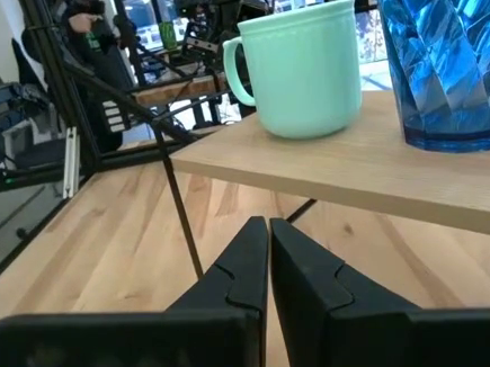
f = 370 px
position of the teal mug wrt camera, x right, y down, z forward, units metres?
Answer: (0.037, -0.082, 0.233)
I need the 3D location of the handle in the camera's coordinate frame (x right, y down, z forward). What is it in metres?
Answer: (-0.008, -0.108, 0.315)
